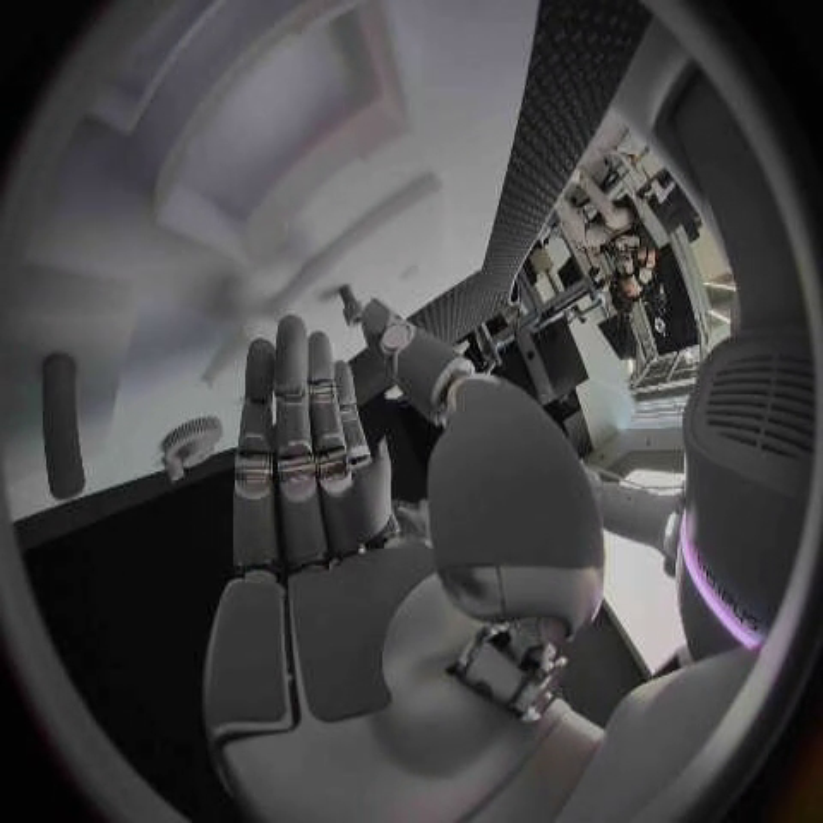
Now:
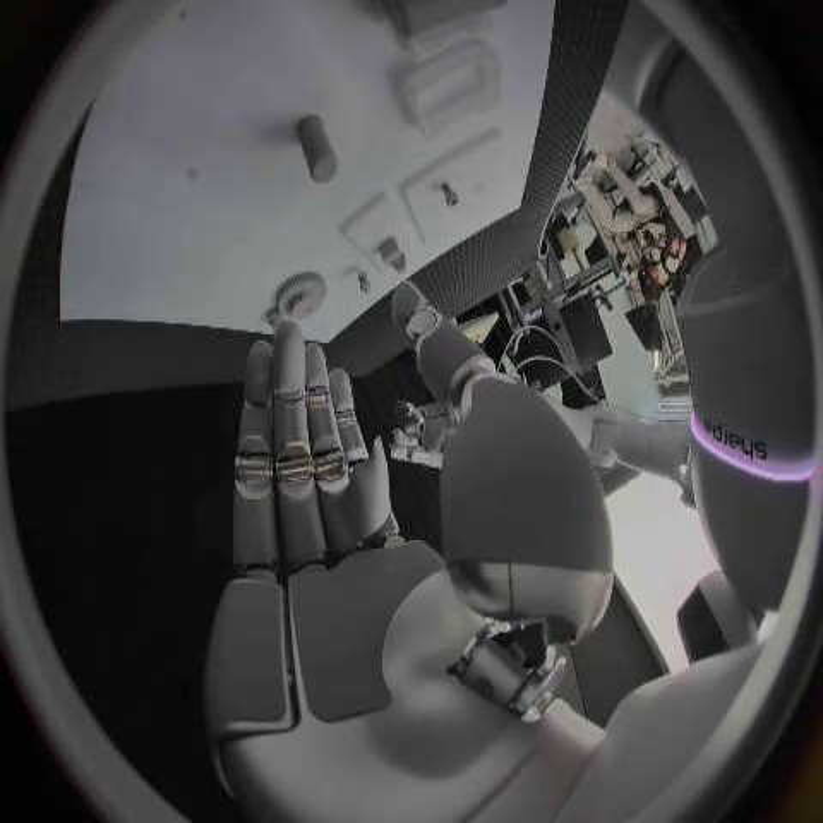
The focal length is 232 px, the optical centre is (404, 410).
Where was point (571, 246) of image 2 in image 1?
[544, 266]
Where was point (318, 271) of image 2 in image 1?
[201, 411]
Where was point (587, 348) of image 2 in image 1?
[561, 377]
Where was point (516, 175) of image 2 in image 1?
[477, 228]
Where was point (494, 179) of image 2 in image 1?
[440, 241]
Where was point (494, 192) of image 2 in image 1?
[443, 257]
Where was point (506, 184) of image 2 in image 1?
[461, 242]
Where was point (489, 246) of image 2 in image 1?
[445, 307]
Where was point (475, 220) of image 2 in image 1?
[419, 292]
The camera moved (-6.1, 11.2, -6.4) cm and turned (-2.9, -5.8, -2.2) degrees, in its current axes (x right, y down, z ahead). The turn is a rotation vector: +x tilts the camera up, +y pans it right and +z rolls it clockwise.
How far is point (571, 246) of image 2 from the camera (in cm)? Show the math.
Match in image 1: (544, 266)
Lens distortion: too large to triangulate
Depth ≈ 105.6 cm
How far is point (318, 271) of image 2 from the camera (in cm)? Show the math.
Match in image 1: (201, 411)
Lens distortion: too large to triangulate
Depth ≈ 23.4 cm
